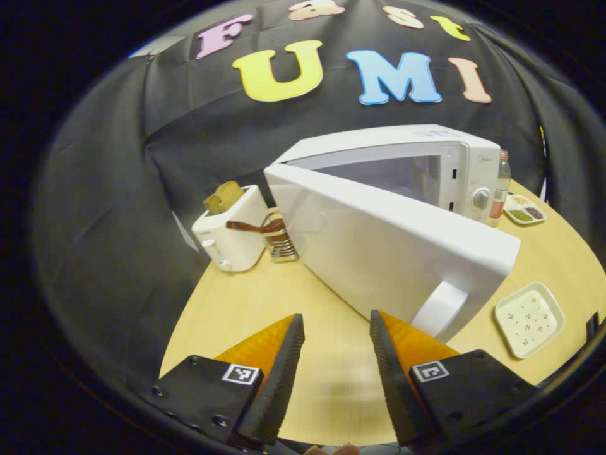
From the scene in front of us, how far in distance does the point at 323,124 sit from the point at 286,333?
0.80 metres

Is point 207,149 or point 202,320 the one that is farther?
point 207,149

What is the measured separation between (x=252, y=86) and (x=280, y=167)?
1.886 feet

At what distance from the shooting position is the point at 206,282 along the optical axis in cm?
50.5

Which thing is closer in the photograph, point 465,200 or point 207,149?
point 465,200

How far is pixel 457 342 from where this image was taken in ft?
0.65

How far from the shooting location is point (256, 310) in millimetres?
386

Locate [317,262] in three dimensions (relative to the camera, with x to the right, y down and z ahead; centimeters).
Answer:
(2.4, 6.9, 34.5)

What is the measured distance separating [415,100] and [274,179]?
76.9cm

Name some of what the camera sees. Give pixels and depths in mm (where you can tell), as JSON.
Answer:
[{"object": "metal utensil holder", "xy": [279, 241], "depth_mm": 465}, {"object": "empty square plate", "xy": [529, 318]}, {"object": "white microwave", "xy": [433, 164], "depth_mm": 324}, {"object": "white toaster", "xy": [228, 235], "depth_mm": 452}]

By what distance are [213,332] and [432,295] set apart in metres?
0.43

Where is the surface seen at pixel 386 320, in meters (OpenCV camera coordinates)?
(0.055, 0.073, 0.116)

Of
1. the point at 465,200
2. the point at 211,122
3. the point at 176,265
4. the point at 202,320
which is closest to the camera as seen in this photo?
the point at 465,200

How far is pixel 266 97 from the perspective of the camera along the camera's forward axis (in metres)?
0.60

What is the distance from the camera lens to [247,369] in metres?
0.07

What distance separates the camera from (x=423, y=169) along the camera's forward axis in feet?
1.28

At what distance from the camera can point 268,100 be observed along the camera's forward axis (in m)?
0.62

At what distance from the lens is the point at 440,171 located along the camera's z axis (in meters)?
0.30
